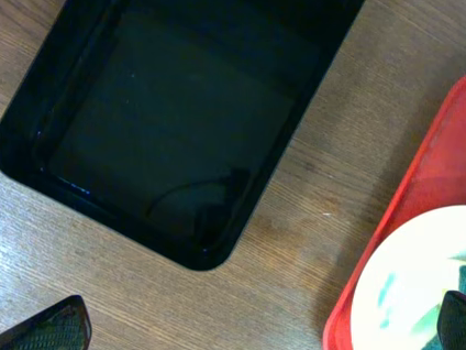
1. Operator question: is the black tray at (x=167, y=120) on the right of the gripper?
No.
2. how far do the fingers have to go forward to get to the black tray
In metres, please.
About 0.218 m.
